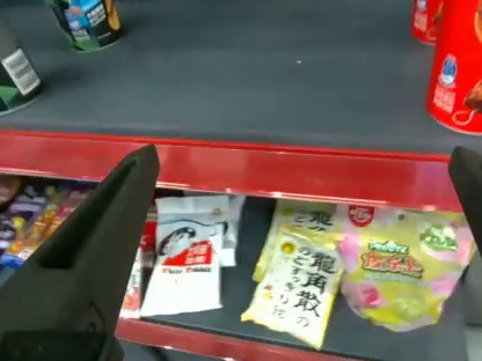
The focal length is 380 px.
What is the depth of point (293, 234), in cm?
68.2
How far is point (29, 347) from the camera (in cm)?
6.2
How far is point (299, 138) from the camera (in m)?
0.268
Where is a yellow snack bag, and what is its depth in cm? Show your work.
Location: (296, 290)
Edges: (281, 331), (314, 244)
Size in pixels = √((314 − 281)² + (331 − 244)²) = 93 px
True size ≈ 15.3 cm
Distance = focal length × true size / size in pixels = 380 × 15.3 / 93 = 62.5 cm
